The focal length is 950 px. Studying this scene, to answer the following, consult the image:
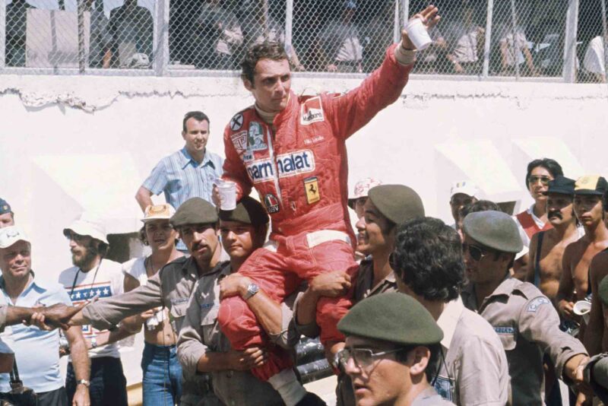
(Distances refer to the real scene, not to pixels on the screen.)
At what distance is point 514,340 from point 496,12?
891 cm

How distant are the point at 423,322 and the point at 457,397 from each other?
63 cm

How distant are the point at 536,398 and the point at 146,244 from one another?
12.1 ft

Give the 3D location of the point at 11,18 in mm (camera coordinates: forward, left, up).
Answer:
(8695, 2690, 1692)

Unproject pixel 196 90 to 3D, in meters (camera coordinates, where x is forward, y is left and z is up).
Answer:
(9.88, 1.12, 1.18)

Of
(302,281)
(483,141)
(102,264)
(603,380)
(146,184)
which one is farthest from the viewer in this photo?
(483,141)

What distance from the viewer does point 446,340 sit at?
359 centimetres

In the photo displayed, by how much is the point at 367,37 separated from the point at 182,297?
6566 millimetres

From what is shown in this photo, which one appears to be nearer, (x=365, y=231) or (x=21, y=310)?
(x=365, y=231)

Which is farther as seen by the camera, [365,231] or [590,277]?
[590,277]

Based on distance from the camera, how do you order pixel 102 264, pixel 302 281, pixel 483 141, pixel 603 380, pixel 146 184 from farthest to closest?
pixel 483 141
pixel 146 184
pixel 102 264
pixel 302 281
pixel 603 380

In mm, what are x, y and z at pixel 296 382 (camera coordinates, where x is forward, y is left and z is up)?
(4750, 36, -898)

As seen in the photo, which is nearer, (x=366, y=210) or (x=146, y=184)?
(x=366, y=210)

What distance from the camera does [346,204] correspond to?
4.79m

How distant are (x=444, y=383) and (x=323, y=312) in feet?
3.10

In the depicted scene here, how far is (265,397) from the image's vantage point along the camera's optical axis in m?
4.83

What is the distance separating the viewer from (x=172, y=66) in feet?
32.1

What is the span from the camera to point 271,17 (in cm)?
1034

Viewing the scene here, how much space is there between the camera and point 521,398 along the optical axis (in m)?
4.24

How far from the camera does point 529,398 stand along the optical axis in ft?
13.9

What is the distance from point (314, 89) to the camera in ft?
16.1

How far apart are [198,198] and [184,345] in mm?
872

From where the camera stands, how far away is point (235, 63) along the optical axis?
33.3ft
